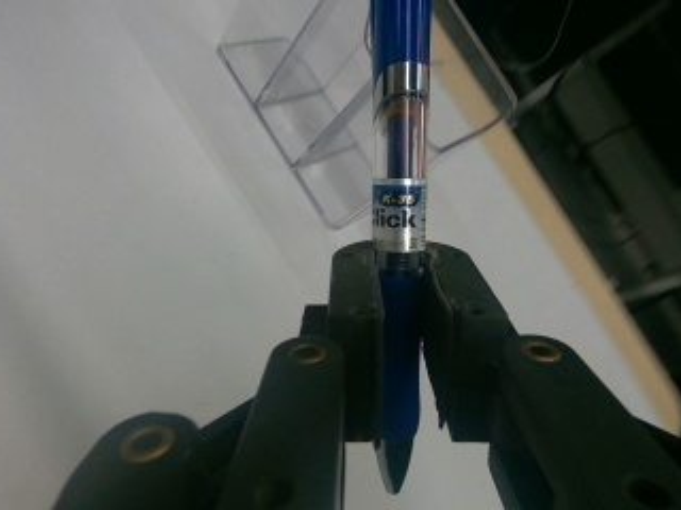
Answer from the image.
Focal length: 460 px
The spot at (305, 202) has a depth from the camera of 25.6 cm.
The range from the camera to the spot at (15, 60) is 20.1 cm.
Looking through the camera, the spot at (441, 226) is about 31.2 cm away.
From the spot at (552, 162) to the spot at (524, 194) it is 154.7 cm.
